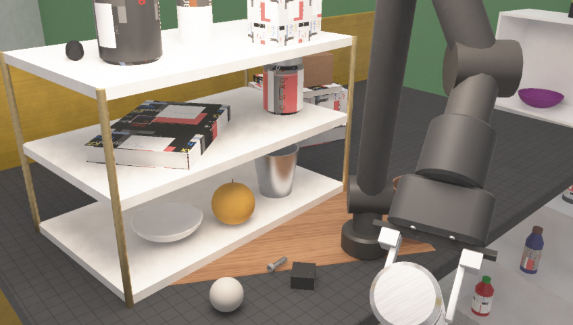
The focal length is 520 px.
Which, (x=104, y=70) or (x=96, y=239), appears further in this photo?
(x=96, y=239)

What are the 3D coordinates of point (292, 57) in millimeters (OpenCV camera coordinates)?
(8, -153, 752)

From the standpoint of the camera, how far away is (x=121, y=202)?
1.980 feet

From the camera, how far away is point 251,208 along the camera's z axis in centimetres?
80.1

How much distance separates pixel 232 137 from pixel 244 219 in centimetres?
12.8

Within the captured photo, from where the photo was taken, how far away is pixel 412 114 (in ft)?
4.558

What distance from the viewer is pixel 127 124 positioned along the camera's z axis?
2.519 feet

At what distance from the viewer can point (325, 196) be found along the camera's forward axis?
92.1 cm

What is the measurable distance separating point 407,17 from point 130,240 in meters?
0.505

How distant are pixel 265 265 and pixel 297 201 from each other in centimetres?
17.7

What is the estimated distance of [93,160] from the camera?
700mm

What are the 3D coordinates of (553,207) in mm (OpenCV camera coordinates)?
(797, 134, 1537)

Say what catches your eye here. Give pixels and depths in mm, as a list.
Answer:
- cup [277,171]: 872 mm
- block [303,275]: 686 mm
- jar [283,87]: 869 mm
- bowl [166,221]: 817 mm

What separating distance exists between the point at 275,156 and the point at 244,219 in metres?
0.123

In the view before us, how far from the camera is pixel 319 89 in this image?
115.2cm

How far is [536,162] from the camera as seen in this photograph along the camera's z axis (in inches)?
43.22

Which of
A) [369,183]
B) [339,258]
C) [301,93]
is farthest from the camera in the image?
[301,93]

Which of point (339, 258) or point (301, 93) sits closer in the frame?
point (339, 258)
